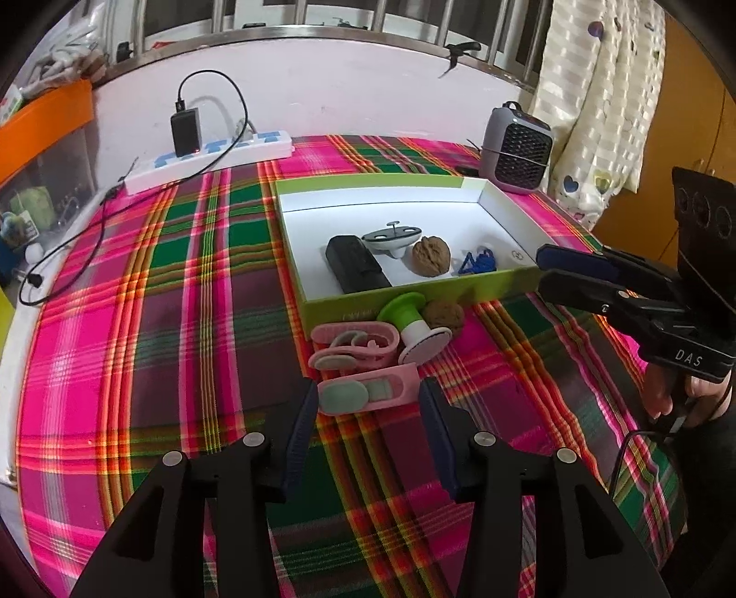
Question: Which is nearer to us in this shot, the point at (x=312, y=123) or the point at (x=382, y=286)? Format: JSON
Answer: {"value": "point at (x=382, y=286)"}

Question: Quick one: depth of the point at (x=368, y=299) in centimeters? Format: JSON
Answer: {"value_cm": 15.0}

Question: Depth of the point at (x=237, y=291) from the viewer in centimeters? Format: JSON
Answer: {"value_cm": 18.3}

